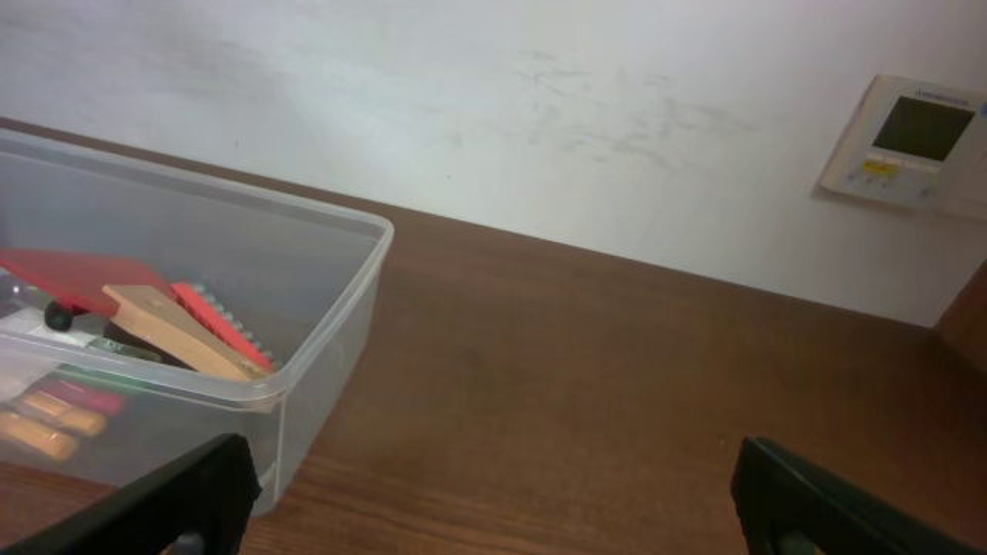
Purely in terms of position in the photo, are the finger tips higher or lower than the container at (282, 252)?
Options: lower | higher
lower
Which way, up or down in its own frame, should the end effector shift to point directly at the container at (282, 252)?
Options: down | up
down
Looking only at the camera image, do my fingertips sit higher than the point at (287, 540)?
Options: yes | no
yes
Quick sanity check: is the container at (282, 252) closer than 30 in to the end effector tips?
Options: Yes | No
Yes
